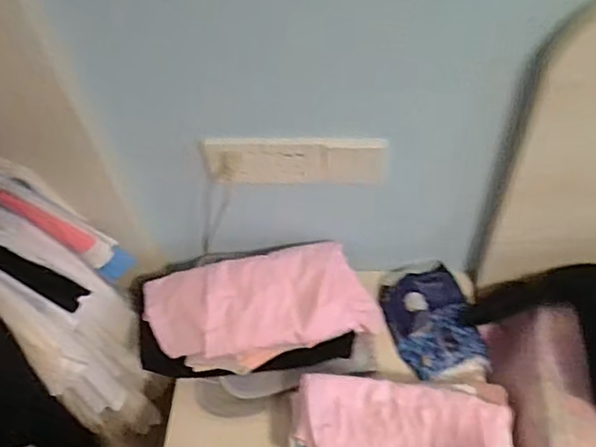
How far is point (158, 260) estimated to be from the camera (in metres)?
1.032

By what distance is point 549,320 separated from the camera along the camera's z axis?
0.849 metres

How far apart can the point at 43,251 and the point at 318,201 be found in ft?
1.633

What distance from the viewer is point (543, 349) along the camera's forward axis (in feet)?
2.760

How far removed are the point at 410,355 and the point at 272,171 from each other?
38.2cm

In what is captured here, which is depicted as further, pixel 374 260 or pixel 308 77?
pixel 374 260

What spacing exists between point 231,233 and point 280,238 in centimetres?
10.3

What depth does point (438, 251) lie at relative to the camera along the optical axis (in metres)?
1.110

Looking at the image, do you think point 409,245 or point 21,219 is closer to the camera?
point 21,219

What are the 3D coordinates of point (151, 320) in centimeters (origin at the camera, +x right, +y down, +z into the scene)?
(-23.2, 15.4, 92.0)

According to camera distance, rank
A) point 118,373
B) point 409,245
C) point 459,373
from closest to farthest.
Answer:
point 459,373 → point 118,373 → point 409,245

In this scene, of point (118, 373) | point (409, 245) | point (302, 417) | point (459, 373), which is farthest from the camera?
point (409, 245)

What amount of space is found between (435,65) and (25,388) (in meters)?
0.926

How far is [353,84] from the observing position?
3.395 feet

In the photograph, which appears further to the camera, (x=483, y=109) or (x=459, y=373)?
(x=483, y=109)

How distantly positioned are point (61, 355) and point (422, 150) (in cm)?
69.9

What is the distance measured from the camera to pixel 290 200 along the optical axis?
110.8cm

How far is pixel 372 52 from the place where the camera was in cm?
101.2

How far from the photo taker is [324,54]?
3.306 feet

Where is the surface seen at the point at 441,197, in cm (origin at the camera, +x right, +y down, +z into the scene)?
(26.9, -4.9, 108.6)

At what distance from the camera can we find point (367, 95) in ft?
3.420

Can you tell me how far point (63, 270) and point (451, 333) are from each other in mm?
617

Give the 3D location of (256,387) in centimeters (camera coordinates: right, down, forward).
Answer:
(-6.5, 25.5, 90.3)
